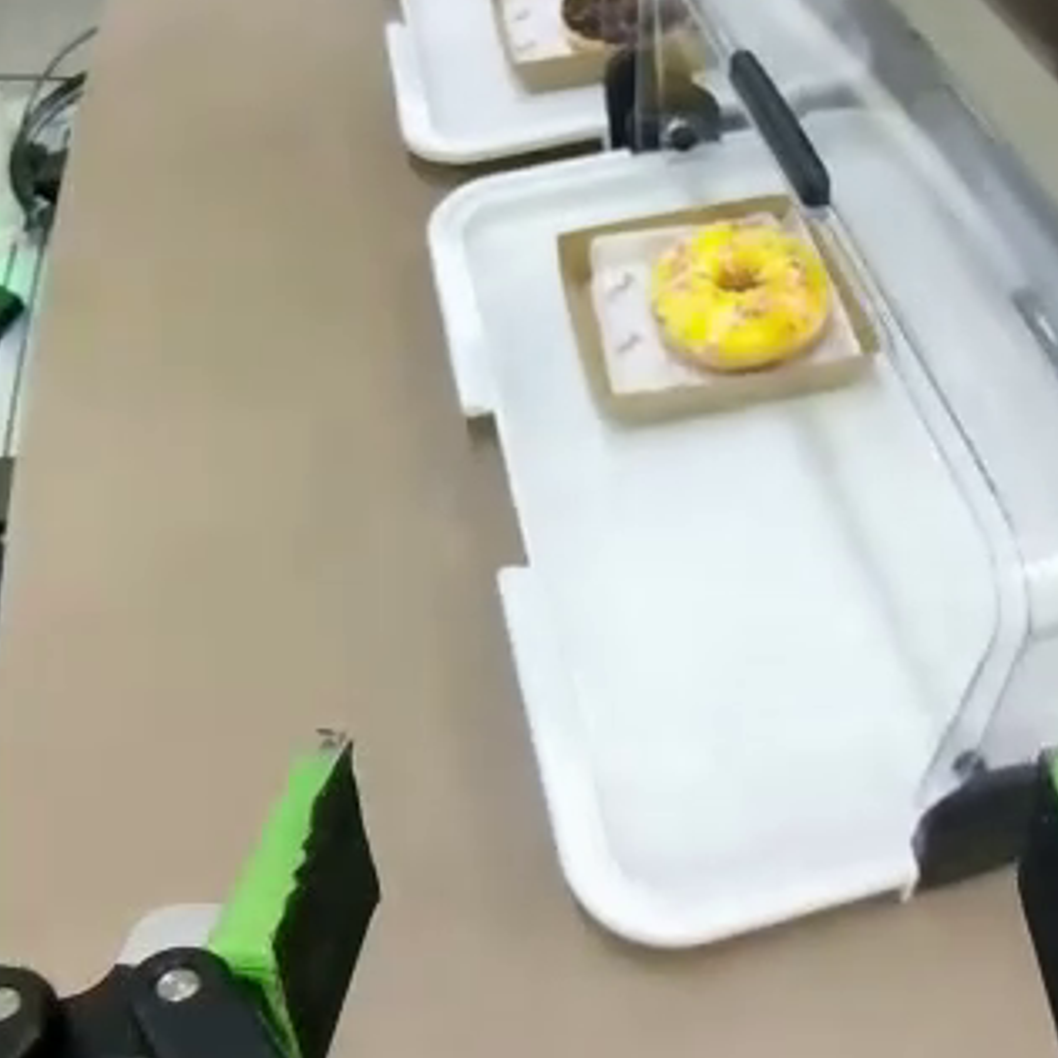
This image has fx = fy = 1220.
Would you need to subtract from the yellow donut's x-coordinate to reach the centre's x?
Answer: yes
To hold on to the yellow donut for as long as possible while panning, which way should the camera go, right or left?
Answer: right
